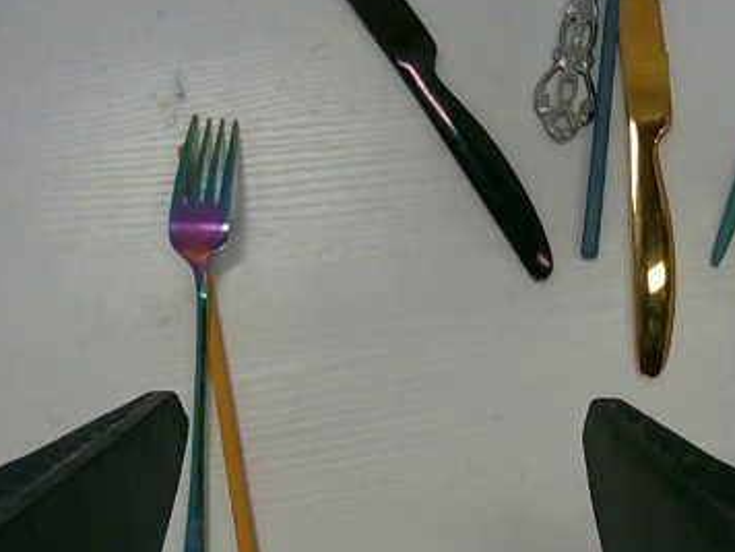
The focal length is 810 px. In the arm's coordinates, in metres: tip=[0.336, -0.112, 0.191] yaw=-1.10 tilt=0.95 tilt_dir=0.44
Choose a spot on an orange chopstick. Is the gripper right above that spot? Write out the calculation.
Orange chopstick: at (232, 453)
Going straight down, the gripper lands at: (376, 392)
Gap right in the image ≈ -0.057 m
Gap up in the image ≈ -0.025 m
Image right, in the arm's axes = (cos(yaw), sin(yaw)) = (cos(-1.10), sin(-1.10)) = (0.454, -0.891)
Image up, in the arm's axes = (-sin(yaw), cos(yaw)) = (0.891, 0.454)
Move = gap right · image right + gap up · image up = -0.057 · (0.454, -0.891) + (-0.025) · (0.891, 0.454) = (-0.048, 0.039) m
New position = tip + move = (0.336, -0.112) + (-0.048, 0.039) = (0.288, -0.073) m
Distance to move = √((-0.048)² + 0.039²) = 0.062 m
Lined up (within 0.02 m)? 0.062 ≥ 0.02, so no
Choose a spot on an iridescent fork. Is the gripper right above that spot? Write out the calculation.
Iridescent fork: at (201, 228)
Going straight down, the gripper lands at: (376, 392)
Gap right in the image ≈ -0.068 m
Gap up in the image ≈ 0.063 m
Image right, in the arm's axes = (cos(yaw), sin(yaw)) = (cos(-1.10), sin(-1.10)) = (0.454, -0.891)
Image up, in the arm's axes = (-sin(yaw), cos(yaw)) = (0.891, 0.454)
Move = gap right · image right + gap up · image up = -0.068 · (0.454, -0.891) + 0.063 · (0.891, 0.454) = (0.025, 0.089) m
New position = tip + move = (0.336, -0.112) + (0.025, 0.089) = (0.361, -0.023) m
Distance to move = √(0.025² + 0.089²) = 0.092 m
Lined up (within 0.02 m)? 0.092 ≥ 0.02, so no
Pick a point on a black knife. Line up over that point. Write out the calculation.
Black knife: at (418, 71)
Going straight down, the gripper lands at: (376, 392)
Gap right in the image ≈ 0.015 m
Gap up in the image ≈ 0.128 m
Image right, in the arm's axes = (cos(yaw), sin(yaw)) = (cos(-1.10), sin(-1.10)) = (0.454, -0.891)
Image up, in the arm's axes = (-sin(yaw), cos(yaw)) = (0.891, 0.454)
Move = gap right · image right + gap up · image up = 0.015 · (0.454, -0.891) + 0.128 · (0.891, 0.454) = (0.121, 0.045) m
New position = tip + move = (0.336, -0.112) + (0.121, 0.045) = (0.457, -0.067) m
Distance to move = √(0.121² + 0.045²) = 0.129 m
Lined up before moving (within 0.02 m)? 0.129 ≥ 0.02, so no
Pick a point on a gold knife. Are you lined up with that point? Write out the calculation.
Gold knife: at (647, 164)
Going straight down, the gripper lands at: (376, 392)
Gap right in the image ≈ 0.109 m
Gap up in the image ≈ 0.093 m
Image right, in the arm's axes = (cos(yaw), sin(yaw)) = (cos(-1.10), sin(-1.10)) = (0.454, -0.891)
Image up, in the arm's axes = (-sin(yaw), cos(yaw)) = (0.891, 0.454)
Move = gap right · image right + gap up · image up = 0.109 · (0.454, -0.891) + 0.093 · (0.891, 0.454) = (0.132, -0.055) m
New position = tip + move = (0.336, -0.112) + (0.132, -0.055) = (0.468, -0.167) m
Distance to move = √(0.132² + (-0.055)²) = 0.143 m
Lined up (within 0.02 m)? 0.143 ≥ 0.02, so no
